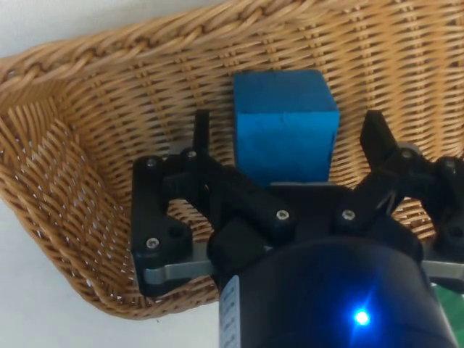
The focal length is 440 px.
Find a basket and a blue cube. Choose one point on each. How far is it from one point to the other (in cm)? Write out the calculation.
Basket: pixel (92, 103), depth ≈ 25.6 cm
Blue cube: pixel (287, 114), depth ≈ 21.1 cm
Difference in the image plane ≈ 10.8 cm
Depth difference = 25.6 - 21.1 = 4.5 cm
Straight-line distance = √(difference in the image plane² + depth difference²) = √(10.8² + 4.5²) = 11.7 cm
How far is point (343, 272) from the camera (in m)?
0.113
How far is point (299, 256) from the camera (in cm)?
11.9
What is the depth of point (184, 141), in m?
0.276
